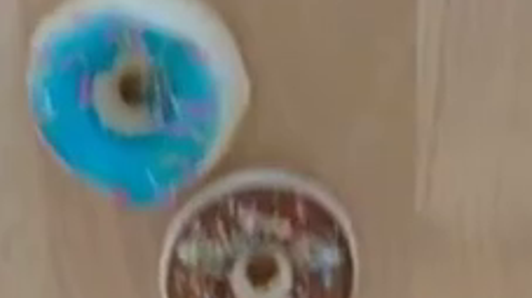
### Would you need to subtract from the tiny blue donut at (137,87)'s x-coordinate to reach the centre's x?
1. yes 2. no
2.

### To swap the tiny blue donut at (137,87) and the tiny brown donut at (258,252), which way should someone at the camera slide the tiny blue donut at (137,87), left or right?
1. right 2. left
1.

